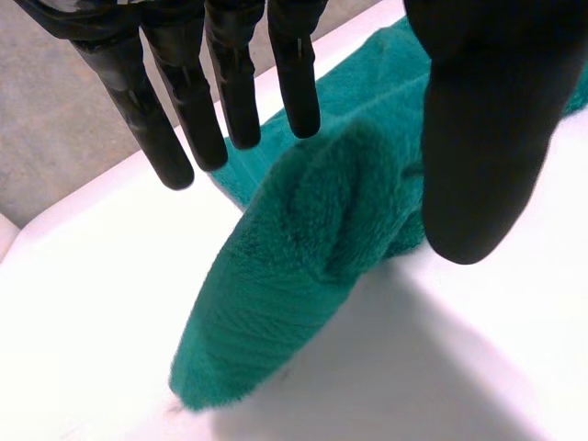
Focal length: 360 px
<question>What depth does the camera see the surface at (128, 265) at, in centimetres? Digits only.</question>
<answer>31.0</answer>
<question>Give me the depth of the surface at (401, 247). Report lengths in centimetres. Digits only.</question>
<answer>17.9</answer>
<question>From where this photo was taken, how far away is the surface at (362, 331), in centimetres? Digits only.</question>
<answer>15.6</answer>
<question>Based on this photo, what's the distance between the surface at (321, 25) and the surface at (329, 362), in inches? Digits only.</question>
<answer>26.9</answer>
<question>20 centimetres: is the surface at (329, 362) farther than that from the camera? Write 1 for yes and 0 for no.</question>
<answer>0</answer>
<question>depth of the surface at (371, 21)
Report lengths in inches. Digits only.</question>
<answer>23.8</answer>
